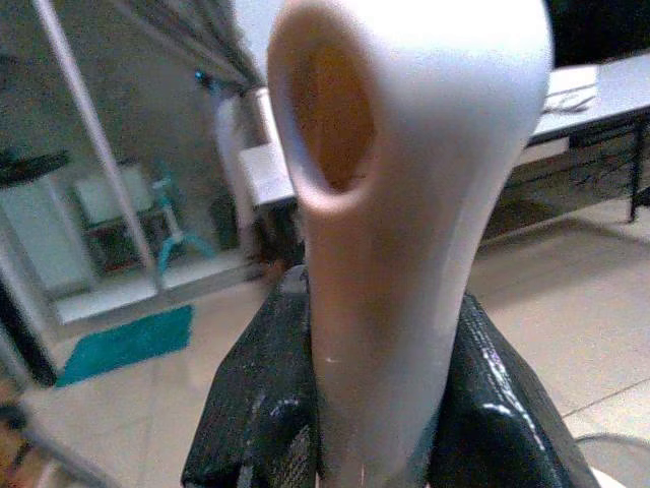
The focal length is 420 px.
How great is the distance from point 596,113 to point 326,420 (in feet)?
3.45

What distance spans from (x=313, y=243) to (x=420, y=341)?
0.064ft

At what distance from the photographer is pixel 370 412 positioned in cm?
6.0

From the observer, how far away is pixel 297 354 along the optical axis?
0.06 meters

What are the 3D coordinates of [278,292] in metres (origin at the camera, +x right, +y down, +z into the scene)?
(-0.009, 0.008, 0.073)

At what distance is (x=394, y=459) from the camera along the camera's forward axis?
64 millimetres

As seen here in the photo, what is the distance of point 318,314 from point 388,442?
22 millimetres

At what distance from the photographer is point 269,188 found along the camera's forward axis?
86.2 centimetres

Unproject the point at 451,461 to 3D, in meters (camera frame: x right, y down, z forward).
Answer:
(0.018, 0.032, 0.060)

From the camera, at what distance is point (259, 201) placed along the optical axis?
81.4cm

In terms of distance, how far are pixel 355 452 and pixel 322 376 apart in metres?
0.01

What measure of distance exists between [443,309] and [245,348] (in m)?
0.03

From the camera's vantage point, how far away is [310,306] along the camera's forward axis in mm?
63

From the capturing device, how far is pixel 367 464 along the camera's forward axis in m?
0.07

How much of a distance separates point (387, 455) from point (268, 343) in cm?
2.5

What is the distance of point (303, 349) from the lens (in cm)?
6.3

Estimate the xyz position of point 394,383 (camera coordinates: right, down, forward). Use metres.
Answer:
(0.009, 0.019, 0.057)

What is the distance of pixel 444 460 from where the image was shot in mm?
62
